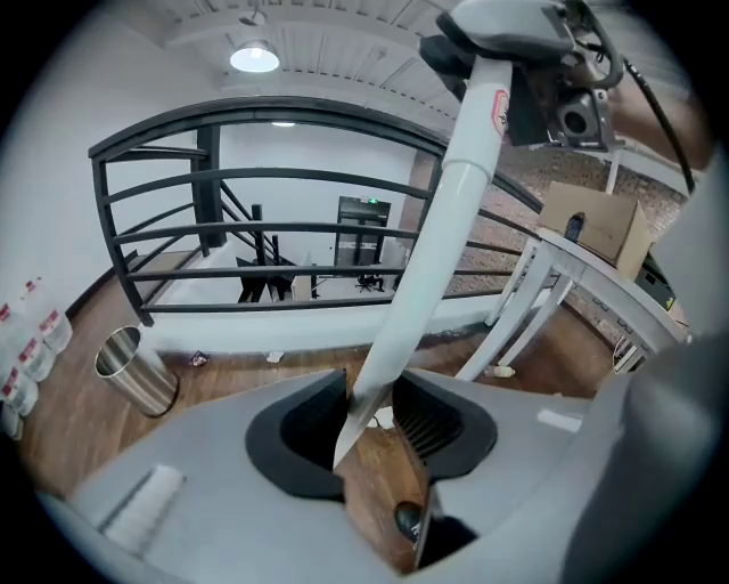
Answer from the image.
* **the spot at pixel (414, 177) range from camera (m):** 5.44
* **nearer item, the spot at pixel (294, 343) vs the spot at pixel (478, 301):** spot at pixel (294, 343)
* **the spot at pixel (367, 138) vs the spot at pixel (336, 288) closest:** spot at pixel (367, 138)
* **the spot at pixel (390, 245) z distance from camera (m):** 6.71
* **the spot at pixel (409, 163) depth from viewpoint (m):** 5.32
